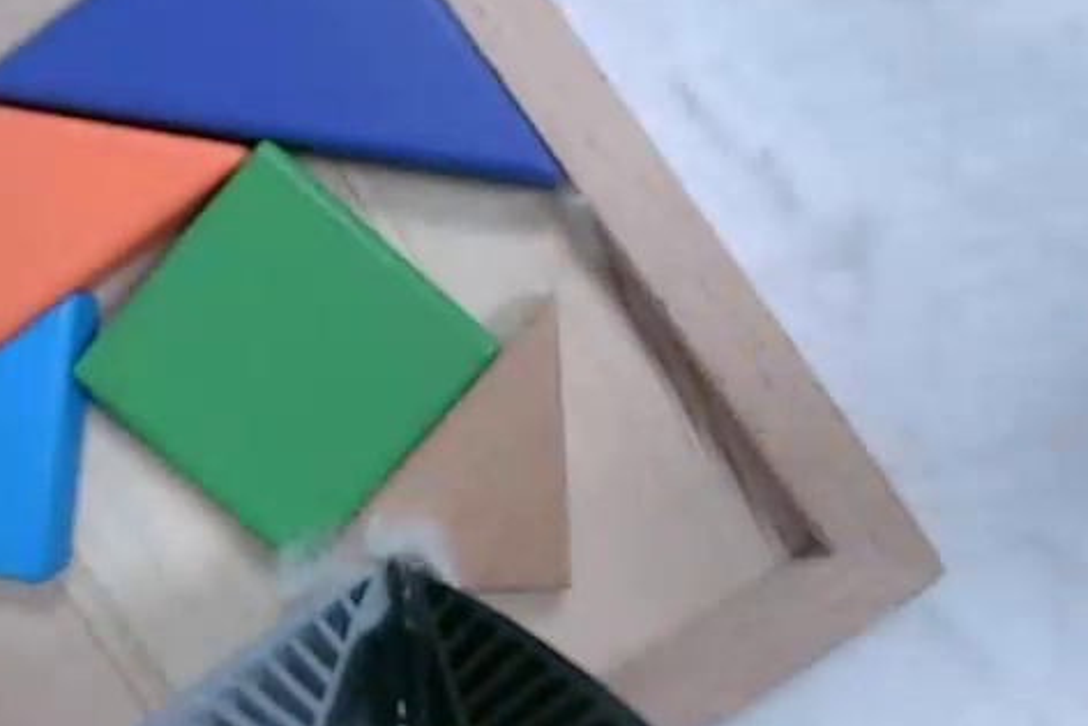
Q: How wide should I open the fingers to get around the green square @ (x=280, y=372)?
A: 0.03 m
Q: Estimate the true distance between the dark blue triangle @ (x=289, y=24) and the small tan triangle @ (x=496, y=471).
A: 0.06 m
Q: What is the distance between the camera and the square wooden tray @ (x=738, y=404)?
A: 0.12 m
